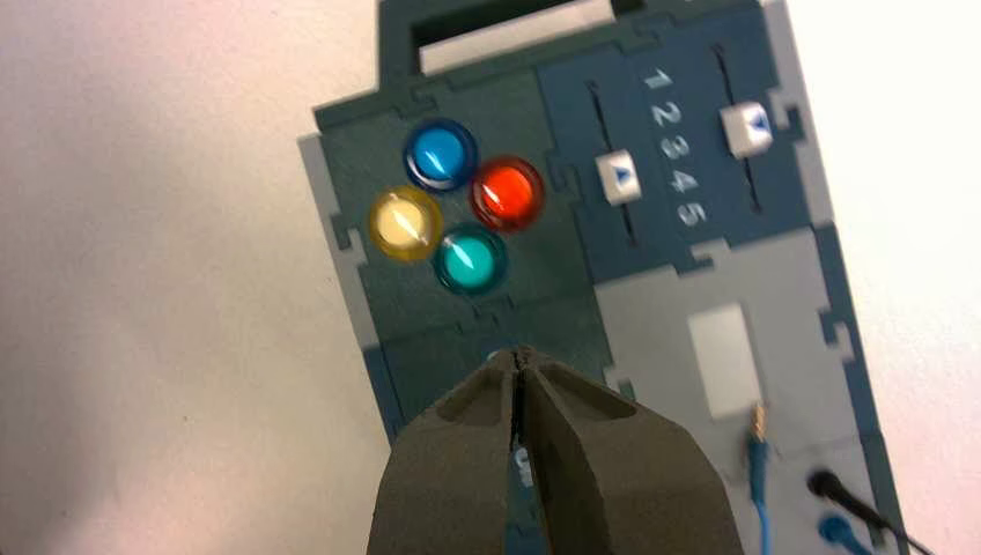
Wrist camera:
Looking from the blue button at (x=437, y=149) in the image, is the handle up or down? Answer: Up.
Fingers open to 40 millimetres. Is the blue button narrow enough for them? (Y/N) Answer: Y.
